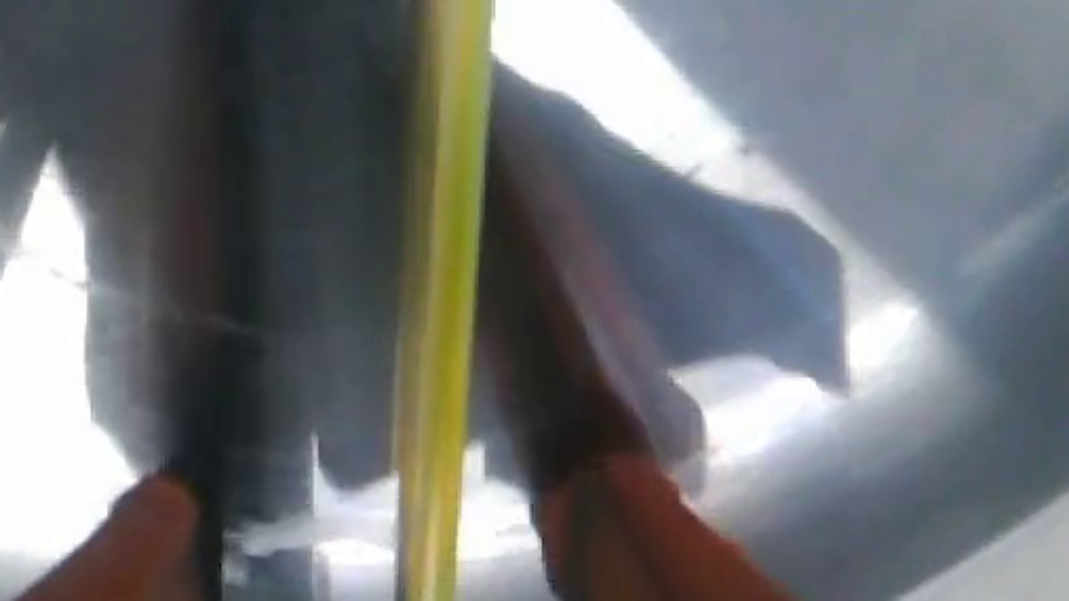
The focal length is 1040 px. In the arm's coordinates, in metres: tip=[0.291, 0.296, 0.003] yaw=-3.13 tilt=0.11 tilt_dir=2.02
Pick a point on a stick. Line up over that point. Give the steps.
Stick: pixel (443, 325)
Going straight down, the gripper lands at: (399, 489)
Error right in the picture ≈ 0.003 m
Error up in the picture ≈ 0.029 m
Picture right, in the arm's axes = (cos(yaw), sin(yaw)) = (cos(-3.13), sin(-3.13)) = (-1.000, -0.012)
Picture up, in the arm's axes = (-sin(yaw), cos(yaw)) = (0.012, -1.000)
Move = error right * picture right + error up * picture up = 0.003 * (-1.000, -0.012) + 0.029 * (0.012, -1.000) = (-0.003, -0.029) m
New position = tip + move = (0.291, 0.296) + (-0.003, -0.029) = (0.288, 0.267) m
Length of the move = sqrt((-0.003)^2 + (-0.029)^2) = 0.029 m
Lined up already (within 0.02 m)? 0.029 >= 0.02, so no
